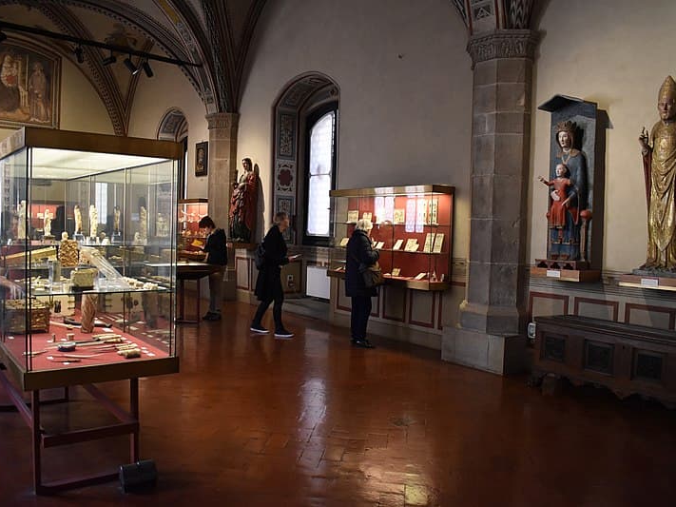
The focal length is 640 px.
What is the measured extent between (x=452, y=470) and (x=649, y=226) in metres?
3.34

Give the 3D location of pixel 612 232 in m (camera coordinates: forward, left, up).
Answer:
(6.73, -2.86, 0.22)

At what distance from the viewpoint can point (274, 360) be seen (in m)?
7.52

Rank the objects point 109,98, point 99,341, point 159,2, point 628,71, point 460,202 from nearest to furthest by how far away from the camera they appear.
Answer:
1. point 99,341
2. point 628,71
3. point 460,202
4. point 159,2
5. point 109,98

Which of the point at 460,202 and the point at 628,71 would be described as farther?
the point at 460,202

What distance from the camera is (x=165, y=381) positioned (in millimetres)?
6379

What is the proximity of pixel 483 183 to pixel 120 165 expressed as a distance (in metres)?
4.49

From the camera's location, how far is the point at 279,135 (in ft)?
40.6

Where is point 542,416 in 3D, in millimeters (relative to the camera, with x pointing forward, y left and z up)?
(5671, -1796, -1429)

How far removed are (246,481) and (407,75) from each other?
261 inches

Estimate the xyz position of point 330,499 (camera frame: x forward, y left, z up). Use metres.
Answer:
(3.82, 0.05, -1.47)

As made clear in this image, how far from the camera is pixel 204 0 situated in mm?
11886

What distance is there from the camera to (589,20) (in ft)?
22.8

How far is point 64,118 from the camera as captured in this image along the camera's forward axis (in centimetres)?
1772

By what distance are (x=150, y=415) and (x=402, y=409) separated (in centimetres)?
218

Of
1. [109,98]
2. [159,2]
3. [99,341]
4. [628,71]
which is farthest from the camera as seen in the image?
[109,98]

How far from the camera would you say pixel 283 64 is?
11.8 meters

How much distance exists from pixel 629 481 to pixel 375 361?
3.72 metres

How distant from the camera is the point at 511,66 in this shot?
7.32 meters

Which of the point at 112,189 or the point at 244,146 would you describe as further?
the point at 244,146

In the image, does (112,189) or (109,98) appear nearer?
(112,189)

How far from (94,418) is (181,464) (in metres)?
1.39

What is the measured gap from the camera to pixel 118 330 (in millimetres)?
4371
